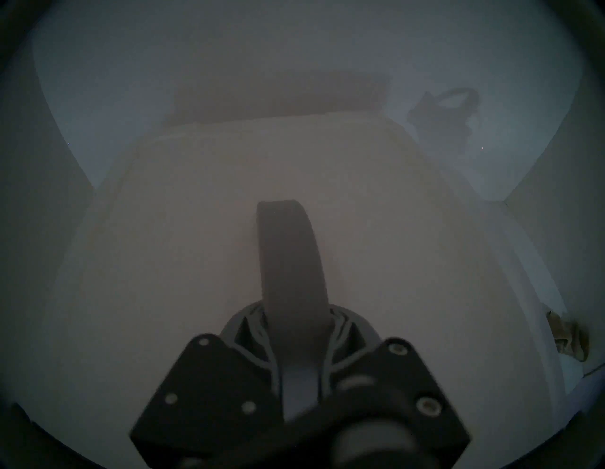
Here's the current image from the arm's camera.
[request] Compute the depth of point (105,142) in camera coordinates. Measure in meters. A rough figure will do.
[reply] 0.29 meters
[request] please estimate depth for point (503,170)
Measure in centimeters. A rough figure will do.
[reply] 47 centimeters
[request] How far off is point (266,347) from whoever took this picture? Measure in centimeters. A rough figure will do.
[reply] 8 centimeters
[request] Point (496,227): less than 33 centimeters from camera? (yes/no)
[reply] no
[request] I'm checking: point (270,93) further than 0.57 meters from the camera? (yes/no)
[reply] no
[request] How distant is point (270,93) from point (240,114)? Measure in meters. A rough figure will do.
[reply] 0.05 meters
